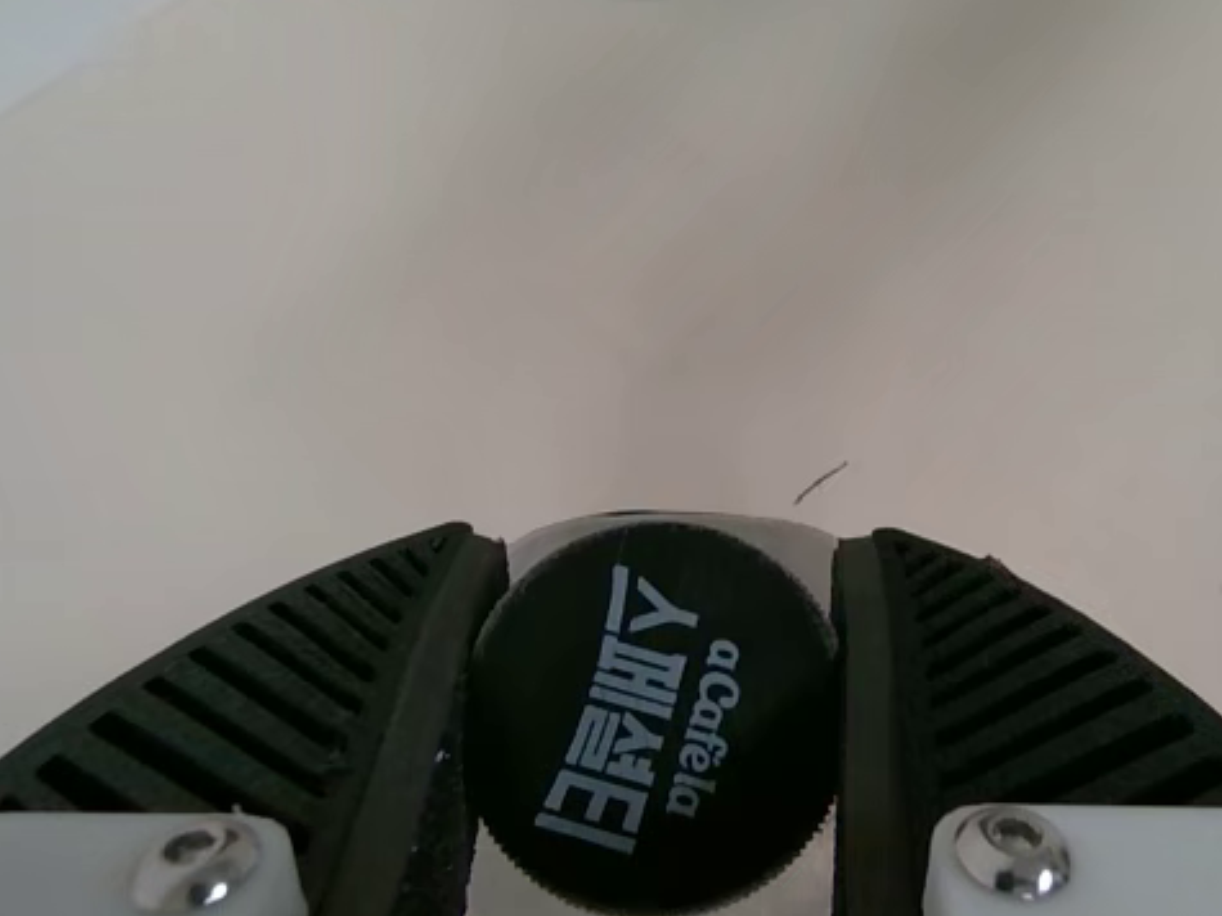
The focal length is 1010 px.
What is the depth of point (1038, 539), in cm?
32.7
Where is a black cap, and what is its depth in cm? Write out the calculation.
Position in the image: (652, 683)
Edge pixels: (652, 521), (652, 914)
Span in pixels = 914 − 521 = 393 px
True span ≈ 3.8 cm
Distance = focal length × true span / span in pixels = 1010 × 3.8 / 393 = 9.8 cm
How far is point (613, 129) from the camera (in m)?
0.379
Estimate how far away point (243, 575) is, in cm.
31.1
